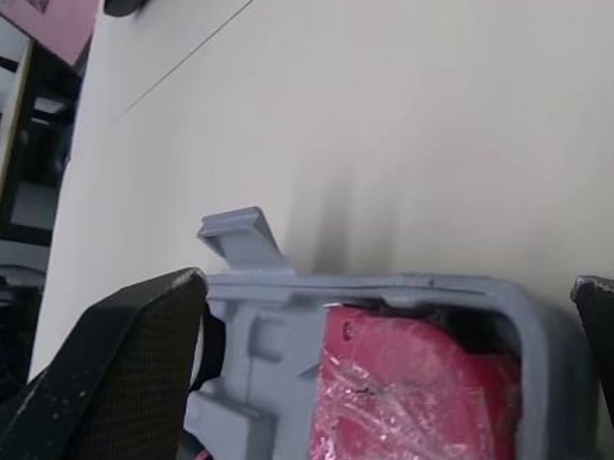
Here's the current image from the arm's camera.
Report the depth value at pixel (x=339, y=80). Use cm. 17.7 cm or so.
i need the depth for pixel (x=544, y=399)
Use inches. Around 3.0 in.
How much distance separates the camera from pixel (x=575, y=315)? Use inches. Pixel (x=575, y=315) sits about 3.6 in away.
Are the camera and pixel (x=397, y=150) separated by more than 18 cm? no
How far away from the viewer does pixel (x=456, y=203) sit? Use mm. Estimated at 121 mm.
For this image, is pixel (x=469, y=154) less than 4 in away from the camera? no
